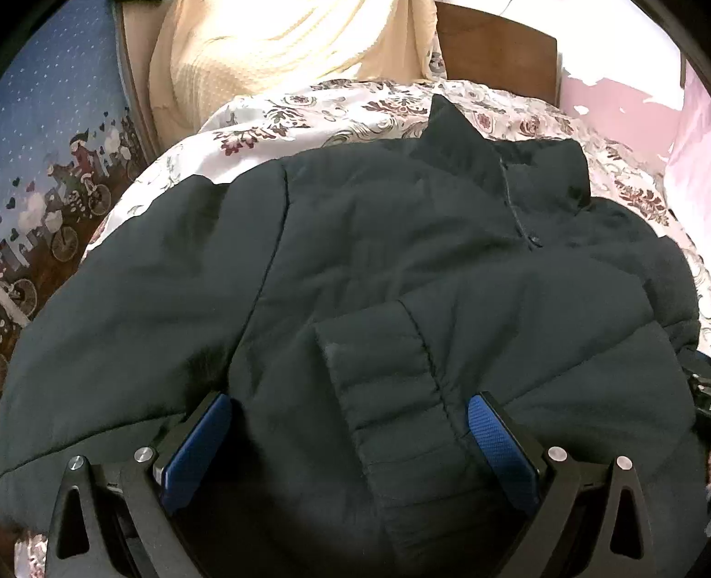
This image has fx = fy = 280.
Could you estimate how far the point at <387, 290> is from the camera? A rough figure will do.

14 centimeters.

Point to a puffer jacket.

<400, 251>

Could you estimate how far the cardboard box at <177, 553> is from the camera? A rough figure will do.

Not in frame.

